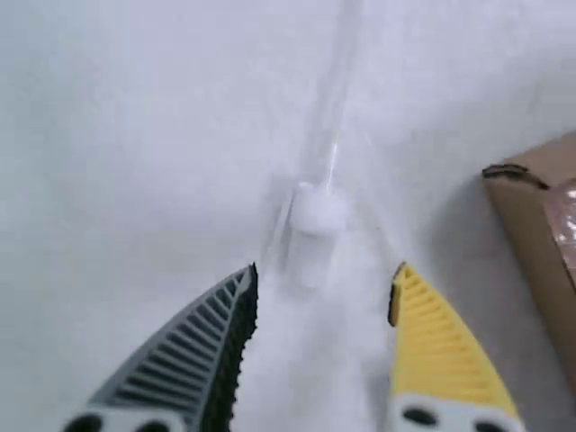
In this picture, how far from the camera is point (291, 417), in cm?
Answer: Point (291, 417) has a depth from the camera of 19.0 cm.
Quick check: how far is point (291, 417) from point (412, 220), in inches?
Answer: The vector from point (291, 417) to point (412, 220) has a length of 4.2 in.
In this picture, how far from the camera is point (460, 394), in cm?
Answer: Point (460, 394) is at a depth of 8.2 cm.
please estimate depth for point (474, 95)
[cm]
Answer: Point (474, 95) is at a depth of 16.8 cm.
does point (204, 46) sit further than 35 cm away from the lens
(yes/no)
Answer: no
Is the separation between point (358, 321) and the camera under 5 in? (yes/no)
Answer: no
